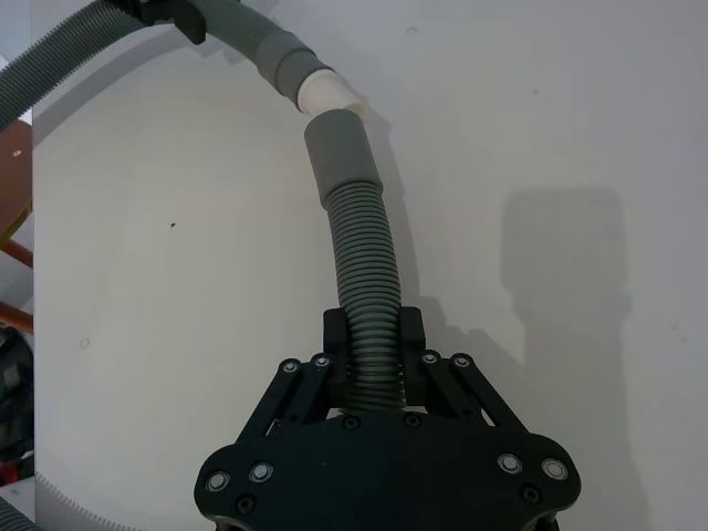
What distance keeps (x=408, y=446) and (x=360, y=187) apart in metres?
0.110

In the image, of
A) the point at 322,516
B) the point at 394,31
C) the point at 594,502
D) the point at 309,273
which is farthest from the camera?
the point at 394,31

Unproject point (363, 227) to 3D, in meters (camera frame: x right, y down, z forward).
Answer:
(0.003, -0.016, 0.177)

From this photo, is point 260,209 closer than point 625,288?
No

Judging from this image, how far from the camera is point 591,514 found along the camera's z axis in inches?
5.81

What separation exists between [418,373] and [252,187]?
5.48 inches

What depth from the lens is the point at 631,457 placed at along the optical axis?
15.0cm

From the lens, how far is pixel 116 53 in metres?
0.303

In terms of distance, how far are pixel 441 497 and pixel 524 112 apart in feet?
0.633

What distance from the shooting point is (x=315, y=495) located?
0.094m

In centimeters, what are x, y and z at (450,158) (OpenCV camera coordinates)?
(4.8, -5.4, 22.0)

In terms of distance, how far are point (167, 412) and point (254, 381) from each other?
4.2cm

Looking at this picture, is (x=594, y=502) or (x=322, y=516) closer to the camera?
(x=322, y=516)

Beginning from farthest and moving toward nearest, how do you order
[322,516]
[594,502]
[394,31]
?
[394,31]
[594,502]
[322,516]

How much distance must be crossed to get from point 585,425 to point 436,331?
0.209 feet

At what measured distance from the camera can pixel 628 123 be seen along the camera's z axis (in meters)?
0.202

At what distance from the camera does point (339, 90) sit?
0.687ft

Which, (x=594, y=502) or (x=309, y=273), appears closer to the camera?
(x=594, y=502)

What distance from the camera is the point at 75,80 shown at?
0.302 meters

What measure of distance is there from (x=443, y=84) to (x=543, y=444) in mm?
198

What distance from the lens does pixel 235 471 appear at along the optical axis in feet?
0.335

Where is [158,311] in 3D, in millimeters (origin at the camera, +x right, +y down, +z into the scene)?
(-94, 22, 207)

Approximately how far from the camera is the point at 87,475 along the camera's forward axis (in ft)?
0.615
